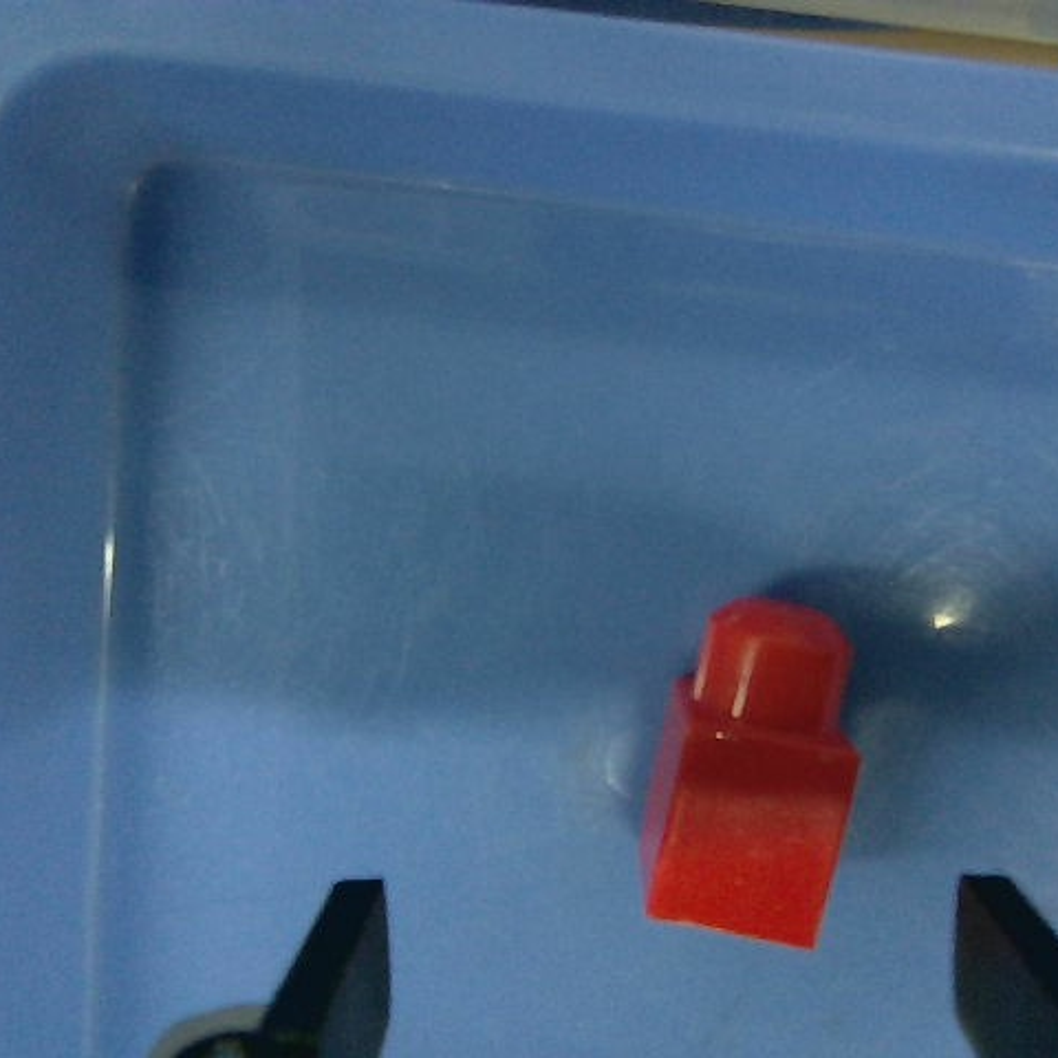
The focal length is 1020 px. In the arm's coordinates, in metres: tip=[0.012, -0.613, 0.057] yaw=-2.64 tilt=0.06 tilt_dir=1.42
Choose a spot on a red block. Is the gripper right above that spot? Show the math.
Red block: at (750, 772)
Going straight down, the gripper lands at: (672, 835)
Gap right in the picture ≈ 0.014 m
Gap up in the picture ≈ 0.013 m
Picture right, in the arm's axes = (cos(yaw), sin(yaw)) = (cos(-2.64), sin(-2.64)) = (-0.877, -0.481)
Picture up, in the arm's axes = (-sin(yaw), cos(yaw)) = (0.481, -0.877)
Move = gap right × picture right + gap up × picture up = 0.014 × (-0.877, -0.481) + 0.013 × (0.481, -0.877) = (-0.006, -0.018) m
Goal = tip + move = (0.012, -0.613) + (-0.006, -0.018) = (0.006, -0.631) m
Length of the move = √((-0.006)² + (-0.018)²) = 0.019 m
Lined up (within 0.02 m)? 0.019 < 0.02, so yes
